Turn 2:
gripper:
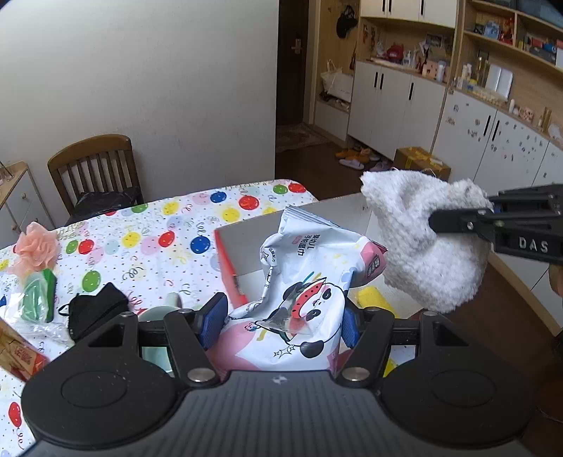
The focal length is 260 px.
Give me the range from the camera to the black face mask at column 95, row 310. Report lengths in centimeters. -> 29.6 cm
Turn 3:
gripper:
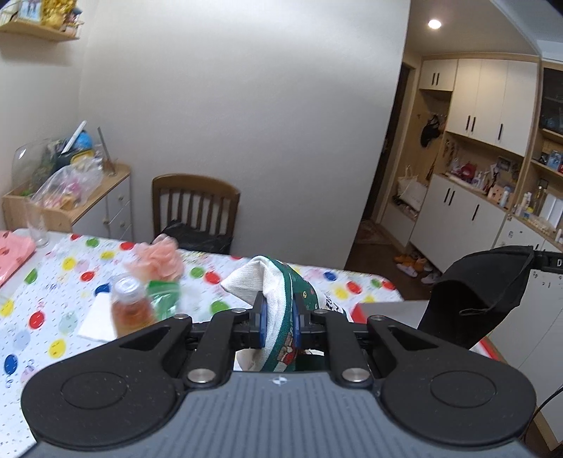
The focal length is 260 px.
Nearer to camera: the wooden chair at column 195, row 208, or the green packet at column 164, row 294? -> The green packet
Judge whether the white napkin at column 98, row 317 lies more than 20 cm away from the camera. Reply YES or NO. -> YES
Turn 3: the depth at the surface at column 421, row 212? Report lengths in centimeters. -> 244.6 cm
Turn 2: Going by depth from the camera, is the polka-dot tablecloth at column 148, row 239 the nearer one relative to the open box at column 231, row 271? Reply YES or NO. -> NO
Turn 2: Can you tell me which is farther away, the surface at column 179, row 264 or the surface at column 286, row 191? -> The surface at column 286, row 191
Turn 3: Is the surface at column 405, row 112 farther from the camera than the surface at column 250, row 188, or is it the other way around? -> The surface at column 405, row 112
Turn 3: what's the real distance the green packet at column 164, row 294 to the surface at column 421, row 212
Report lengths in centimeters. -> 264.3 cm
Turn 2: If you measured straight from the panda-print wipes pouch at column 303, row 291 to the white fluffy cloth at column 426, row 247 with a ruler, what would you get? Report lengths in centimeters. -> 9.8 cm
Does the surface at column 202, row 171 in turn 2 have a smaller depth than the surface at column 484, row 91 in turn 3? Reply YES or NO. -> YES
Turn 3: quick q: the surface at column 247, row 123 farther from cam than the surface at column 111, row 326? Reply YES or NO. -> YES
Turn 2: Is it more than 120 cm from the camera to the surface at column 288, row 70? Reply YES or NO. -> YES
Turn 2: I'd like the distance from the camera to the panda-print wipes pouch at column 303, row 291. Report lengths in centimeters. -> 13.8 cm
